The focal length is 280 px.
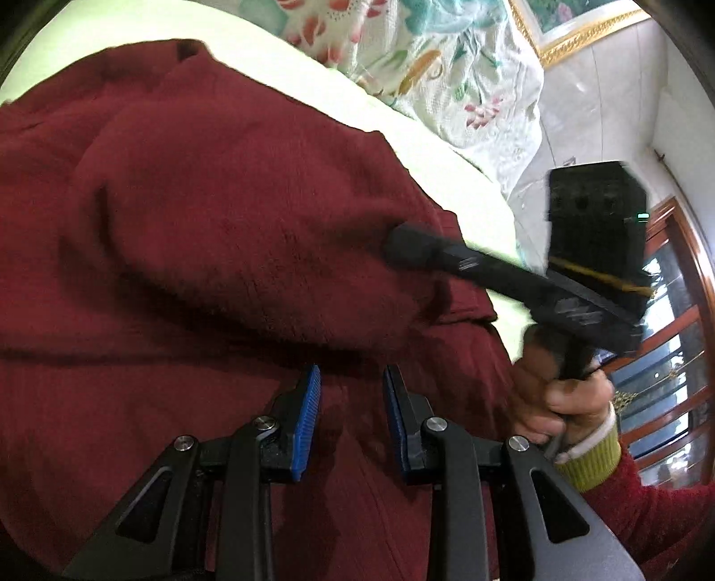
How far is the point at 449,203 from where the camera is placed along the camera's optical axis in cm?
40.0

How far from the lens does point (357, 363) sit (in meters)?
0.166

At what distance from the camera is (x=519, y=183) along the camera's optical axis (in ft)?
3.922

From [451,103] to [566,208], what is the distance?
487 millimetres

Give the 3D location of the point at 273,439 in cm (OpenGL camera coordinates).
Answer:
(-2.5, -4.4, -7.4)

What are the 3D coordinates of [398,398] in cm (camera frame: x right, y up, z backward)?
(1.6, -3.7, -9.4)

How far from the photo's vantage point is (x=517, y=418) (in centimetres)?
15.9

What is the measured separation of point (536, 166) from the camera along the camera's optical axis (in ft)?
3.531

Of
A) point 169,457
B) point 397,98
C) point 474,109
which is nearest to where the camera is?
point 169,457

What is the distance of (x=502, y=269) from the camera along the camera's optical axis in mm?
99

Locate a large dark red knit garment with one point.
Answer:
(201, 202)

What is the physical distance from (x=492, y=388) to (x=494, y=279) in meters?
0.189

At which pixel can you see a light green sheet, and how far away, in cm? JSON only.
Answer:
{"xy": [424, 147], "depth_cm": 42.3}

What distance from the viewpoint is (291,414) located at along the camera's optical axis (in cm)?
8.4

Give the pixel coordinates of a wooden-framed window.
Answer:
(669,356)

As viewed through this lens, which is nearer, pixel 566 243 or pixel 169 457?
pixel 169 457

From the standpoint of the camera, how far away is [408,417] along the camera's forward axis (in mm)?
85

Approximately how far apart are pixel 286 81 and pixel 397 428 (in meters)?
0.333

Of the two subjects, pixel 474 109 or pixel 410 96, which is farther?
pixel 474 109

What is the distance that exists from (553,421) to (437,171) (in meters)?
0.409
